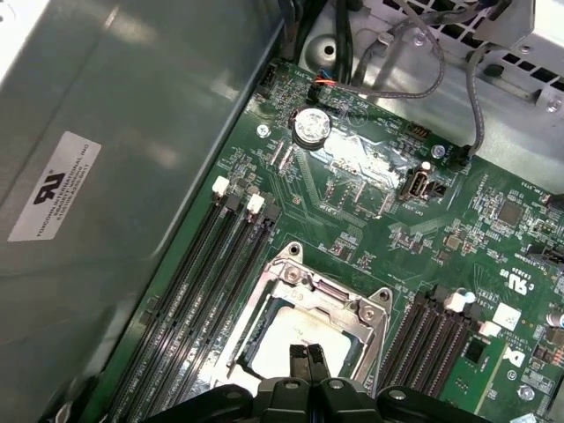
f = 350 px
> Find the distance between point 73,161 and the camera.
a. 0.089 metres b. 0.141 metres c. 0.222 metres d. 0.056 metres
a
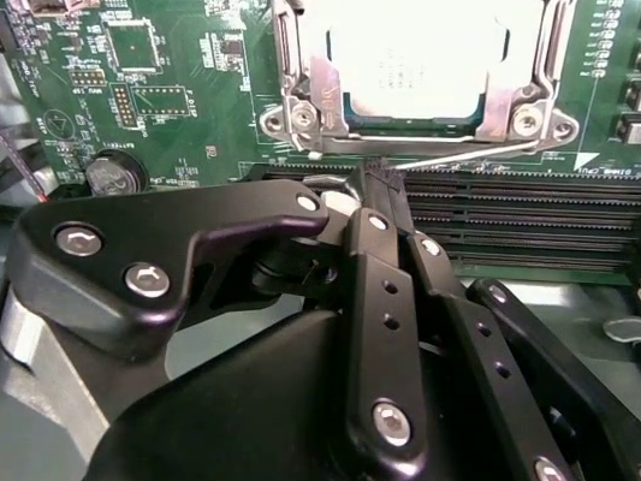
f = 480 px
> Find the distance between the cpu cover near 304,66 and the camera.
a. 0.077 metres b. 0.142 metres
b
